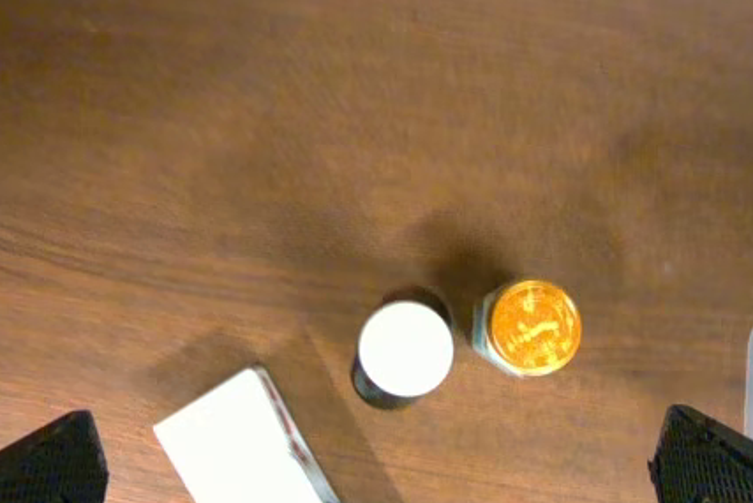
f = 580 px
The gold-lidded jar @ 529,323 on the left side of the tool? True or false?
False.
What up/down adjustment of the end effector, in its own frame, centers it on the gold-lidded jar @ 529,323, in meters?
0.068 meters down.
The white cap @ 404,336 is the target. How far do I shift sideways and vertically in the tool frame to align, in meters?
0.007 meters right, 0.038 meters down.
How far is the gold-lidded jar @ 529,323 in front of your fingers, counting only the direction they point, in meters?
0.132 meters.
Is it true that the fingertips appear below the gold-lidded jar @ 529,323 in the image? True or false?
True.
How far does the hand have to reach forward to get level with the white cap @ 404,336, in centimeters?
8.2 centimeters.
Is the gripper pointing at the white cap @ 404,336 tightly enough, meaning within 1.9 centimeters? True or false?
False.
